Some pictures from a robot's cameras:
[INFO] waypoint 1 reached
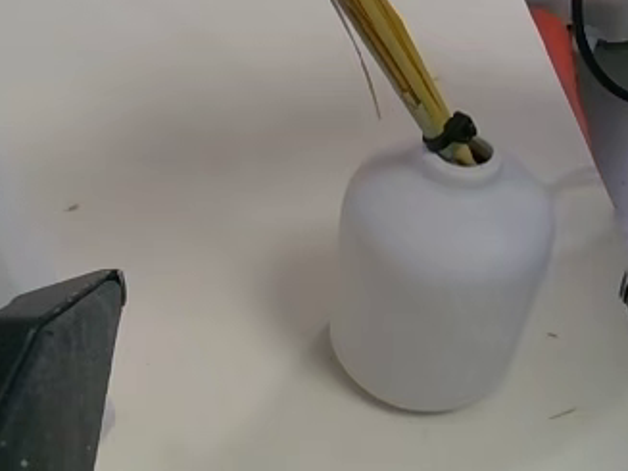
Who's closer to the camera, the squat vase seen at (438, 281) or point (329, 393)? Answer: squat vase seen at (438, 281)
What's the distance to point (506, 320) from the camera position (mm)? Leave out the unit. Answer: 240
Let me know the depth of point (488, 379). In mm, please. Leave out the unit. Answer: 261
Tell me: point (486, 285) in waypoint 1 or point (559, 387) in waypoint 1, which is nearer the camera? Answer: point (486, 285) in waypoint 1
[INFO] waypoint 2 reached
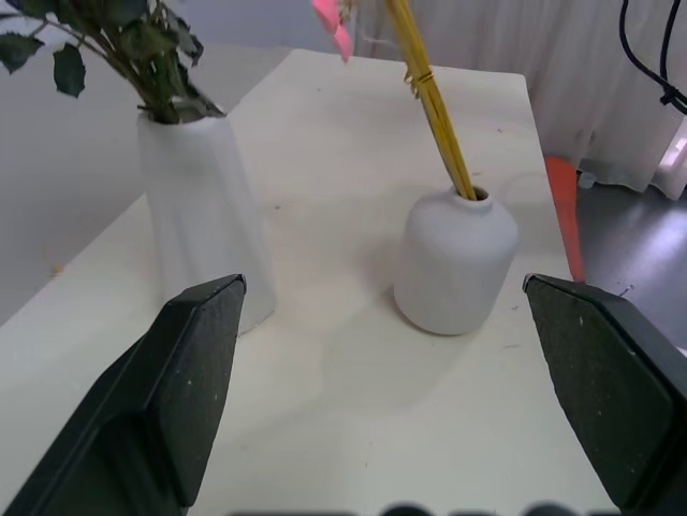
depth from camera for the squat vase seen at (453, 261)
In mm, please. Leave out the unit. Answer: 239
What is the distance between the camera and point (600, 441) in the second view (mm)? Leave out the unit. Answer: 74
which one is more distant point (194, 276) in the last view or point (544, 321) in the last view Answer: point (194, 276) in the last view
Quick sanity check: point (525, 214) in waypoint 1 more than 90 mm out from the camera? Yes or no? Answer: Yes
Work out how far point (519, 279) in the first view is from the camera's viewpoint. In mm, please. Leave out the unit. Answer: 229
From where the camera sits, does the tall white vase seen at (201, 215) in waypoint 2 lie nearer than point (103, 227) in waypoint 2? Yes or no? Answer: Yes
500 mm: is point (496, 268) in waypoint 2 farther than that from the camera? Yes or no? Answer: No
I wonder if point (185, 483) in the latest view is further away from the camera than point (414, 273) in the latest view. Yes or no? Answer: No
